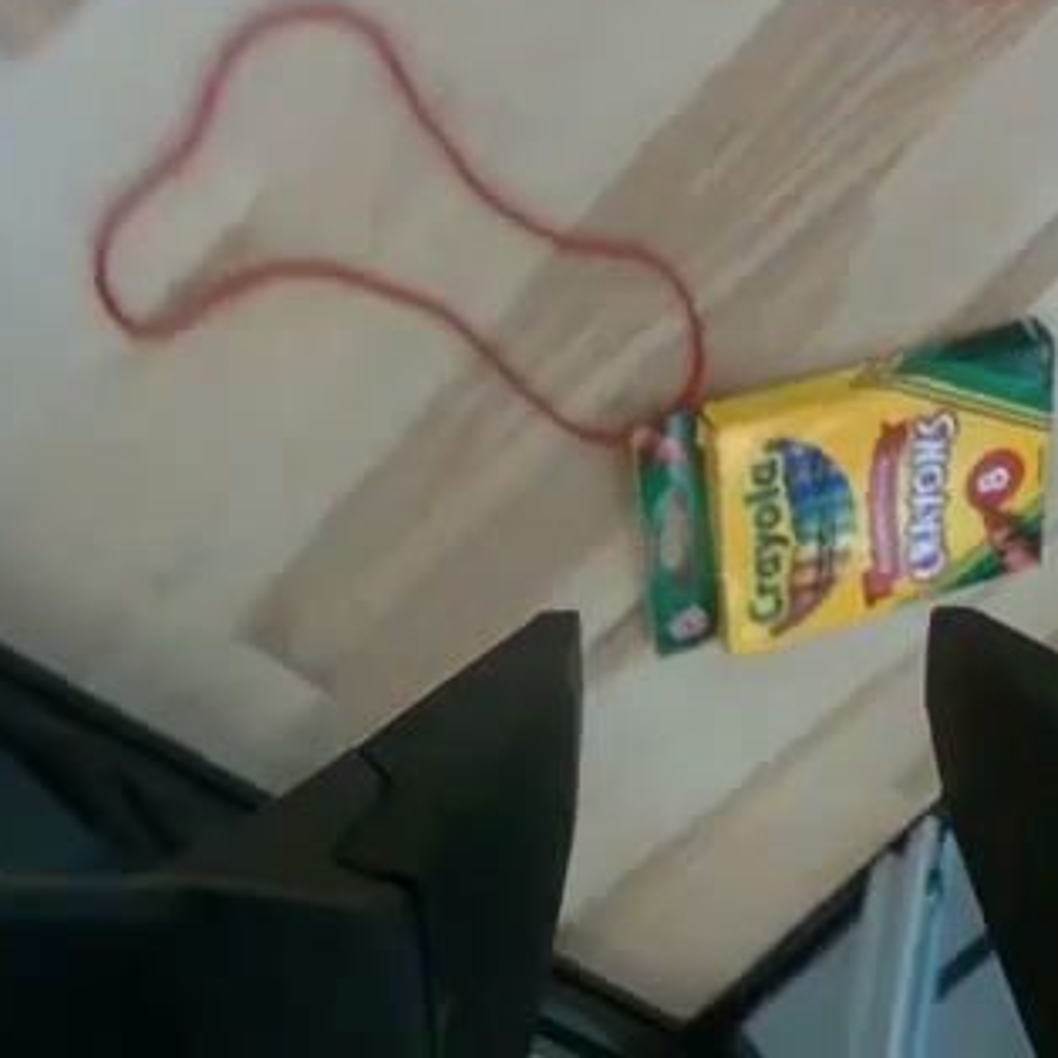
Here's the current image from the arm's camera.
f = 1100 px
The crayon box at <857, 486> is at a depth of 27.8 cm.
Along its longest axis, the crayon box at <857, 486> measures 11.4 cm.
